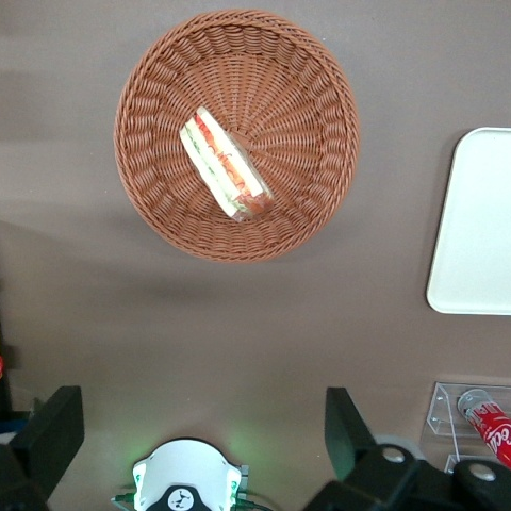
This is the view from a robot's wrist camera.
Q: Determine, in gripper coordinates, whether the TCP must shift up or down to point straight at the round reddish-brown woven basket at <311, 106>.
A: up
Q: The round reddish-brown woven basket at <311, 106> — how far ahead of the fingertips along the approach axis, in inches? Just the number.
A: 15.3
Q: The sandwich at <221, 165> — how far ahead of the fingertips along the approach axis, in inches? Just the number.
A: 12.7
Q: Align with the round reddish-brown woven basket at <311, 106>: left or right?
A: right
